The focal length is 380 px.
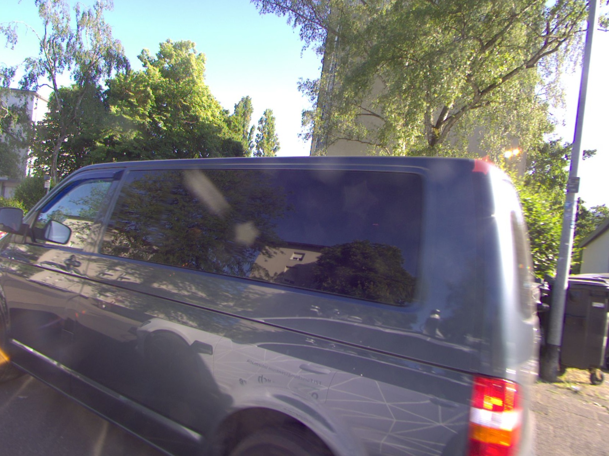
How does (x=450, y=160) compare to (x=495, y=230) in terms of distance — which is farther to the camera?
(x=450, y=160)

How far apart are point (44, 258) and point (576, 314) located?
601 cm

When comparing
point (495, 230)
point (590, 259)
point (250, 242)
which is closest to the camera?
point (495, 230)

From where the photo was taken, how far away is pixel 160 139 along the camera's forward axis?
35152mm

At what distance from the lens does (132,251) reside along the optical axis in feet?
7.52

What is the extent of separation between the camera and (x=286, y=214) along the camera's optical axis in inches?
78.2

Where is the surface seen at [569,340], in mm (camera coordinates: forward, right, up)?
(5074, 3504, -1438)

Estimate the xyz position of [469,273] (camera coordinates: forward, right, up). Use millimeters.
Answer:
(1259, 542, -147)

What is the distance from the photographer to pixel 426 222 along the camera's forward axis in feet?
4.81

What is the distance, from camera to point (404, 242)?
1.55m

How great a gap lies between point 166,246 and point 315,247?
1.24 m

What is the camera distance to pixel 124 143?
34.4 metres

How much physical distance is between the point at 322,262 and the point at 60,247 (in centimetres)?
232

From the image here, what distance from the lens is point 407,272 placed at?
149cm

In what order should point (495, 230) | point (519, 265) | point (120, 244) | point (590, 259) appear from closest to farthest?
point (495, 230) → point (519, 265) → point (120, 244) → point (590, 259)

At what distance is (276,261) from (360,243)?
0.44 metres

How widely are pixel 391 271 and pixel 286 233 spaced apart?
0.54 meters

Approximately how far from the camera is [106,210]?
7.98ft

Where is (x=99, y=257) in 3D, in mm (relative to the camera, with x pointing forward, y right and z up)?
(2394, -1337, -188)

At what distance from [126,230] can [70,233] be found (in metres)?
1.03

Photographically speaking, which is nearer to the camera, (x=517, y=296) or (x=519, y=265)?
(x=517, y=296)

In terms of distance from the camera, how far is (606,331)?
4940 millimetres

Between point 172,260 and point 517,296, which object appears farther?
point 172,260
